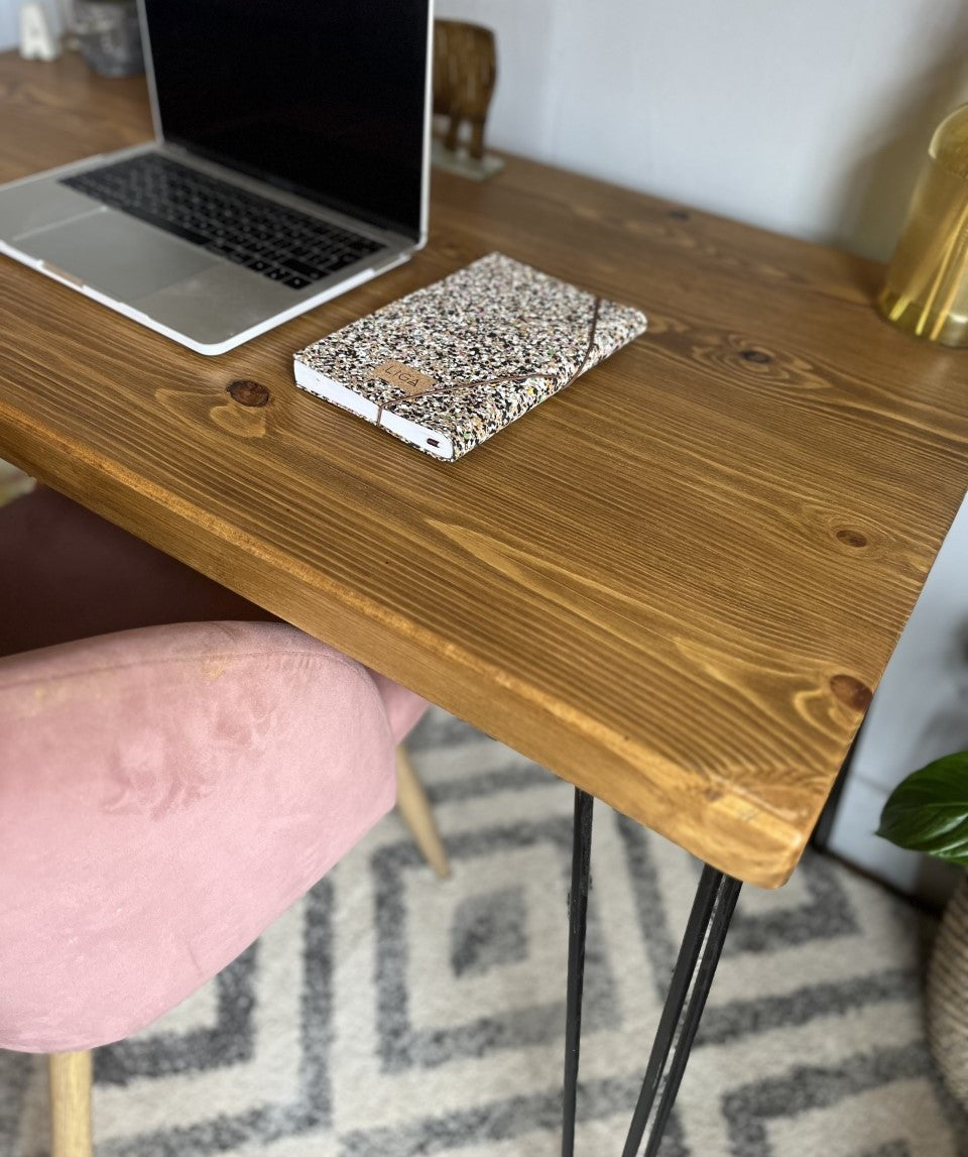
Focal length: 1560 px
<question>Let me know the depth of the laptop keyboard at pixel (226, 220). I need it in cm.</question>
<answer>About 119.7 cm</answer>
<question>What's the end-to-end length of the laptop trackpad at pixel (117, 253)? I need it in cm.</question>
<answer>About 14.9 cm</answer>
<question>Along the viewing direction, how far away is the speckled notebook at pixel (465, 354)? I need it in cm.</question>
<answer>About 104.9 cm</answer>
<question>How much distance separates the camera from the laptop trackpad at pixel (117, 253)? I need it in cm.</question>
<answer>About 115.4 cm</answer>
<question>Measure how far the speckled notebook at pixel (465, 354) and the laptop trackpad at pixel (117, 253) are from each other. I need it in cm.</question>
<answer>About 29.3 cm</answer>
